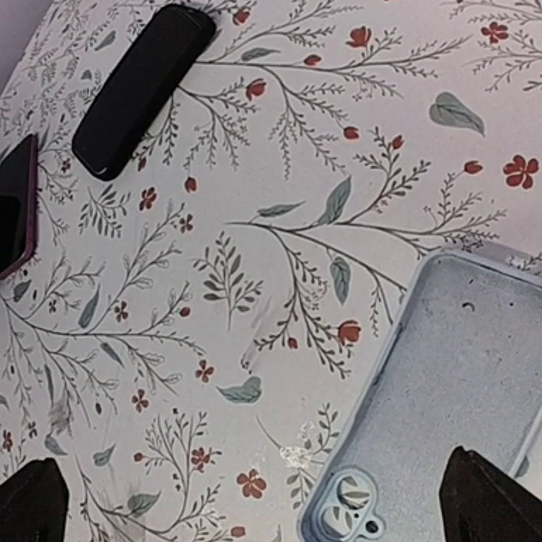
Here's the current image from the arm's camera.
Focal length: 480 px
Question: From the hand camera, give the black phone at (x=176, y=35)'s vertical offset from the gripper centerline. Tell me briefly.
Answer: 8.6 cm up relative to the gripper axis.

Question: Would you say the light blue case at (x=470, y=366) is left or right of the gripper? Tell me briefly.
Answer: Easy: right.

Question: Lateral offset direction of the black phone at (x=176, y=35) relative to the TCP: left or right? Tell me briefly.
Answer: The black phone at (x=176, y=35)? left.

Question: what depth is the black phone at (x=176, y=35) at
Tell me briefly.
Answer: Maybe 34.2 cm.

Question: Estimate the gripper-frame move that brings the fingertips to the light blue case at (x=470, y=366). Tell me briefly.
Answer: Go 9.4 cm right, 3.8 cm down and 8.1 cm forward.

